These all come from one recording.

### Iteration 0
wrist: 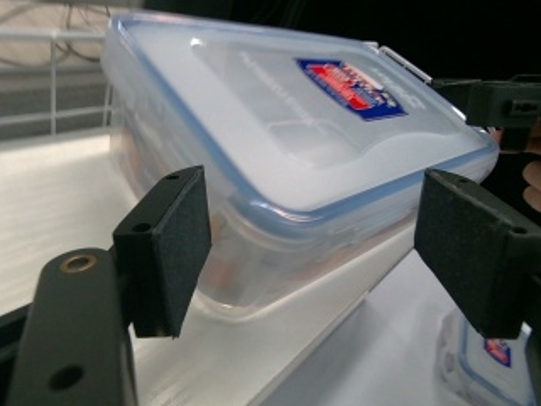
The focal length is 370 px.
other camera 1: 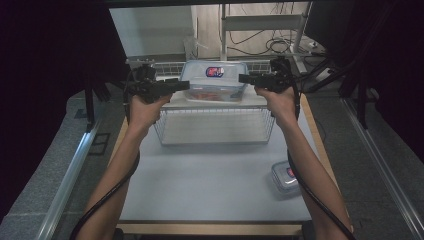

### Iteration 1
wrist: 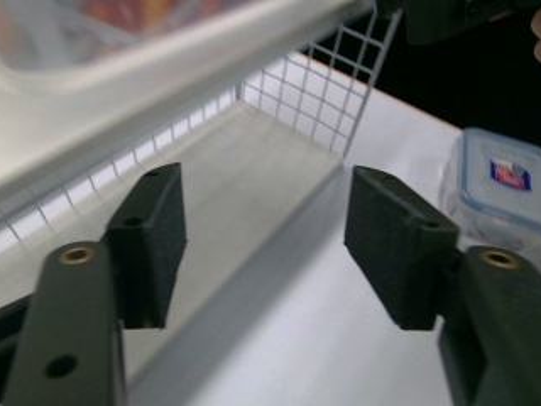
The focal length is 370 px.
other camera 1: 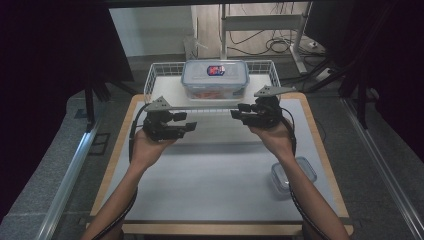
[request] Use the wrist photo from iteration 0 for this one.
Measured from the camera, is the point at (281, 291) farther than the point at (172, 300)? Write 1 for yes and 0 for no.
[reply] 1
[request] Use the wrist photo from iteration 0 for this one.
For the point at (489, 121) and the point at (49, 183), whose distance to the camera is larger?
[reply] The point at (489, 121) is the farther one.
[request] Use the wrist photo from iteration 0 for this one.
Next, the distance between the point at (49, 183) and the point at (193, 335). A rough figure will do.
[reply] It comes to 10 centimetres.
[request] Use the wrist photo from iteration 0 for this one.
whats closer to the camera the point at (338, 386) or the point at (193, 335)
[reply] That would be the point at (193, 335).
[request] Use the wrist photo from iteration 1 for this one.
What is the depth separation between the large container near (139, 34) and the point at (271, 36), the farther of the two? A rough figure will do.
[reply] The gap is 4 centimetres.
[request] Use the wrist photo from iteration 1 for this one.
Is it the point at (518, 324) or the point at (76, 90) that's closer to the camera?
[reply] The point at (518, 324) is closer to the camera.
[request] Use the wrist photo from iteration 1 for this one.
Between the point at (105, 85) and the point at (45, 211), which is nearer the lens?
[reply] The point at (105, 85) is the nearer one.
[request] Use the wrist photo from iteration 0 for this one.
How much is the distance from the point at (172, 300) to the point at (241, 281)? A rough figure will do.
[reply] Roughly 6 centimetres in a straight line.
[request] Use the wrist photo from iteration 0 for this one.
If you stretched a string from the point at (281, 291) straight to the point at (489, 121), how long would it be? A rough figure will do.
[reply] Around 16 centimetres, point to point.
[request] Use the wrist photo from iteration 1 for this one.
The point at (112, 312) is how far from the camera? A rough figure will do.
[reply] I'd estimate 6 centimetres.
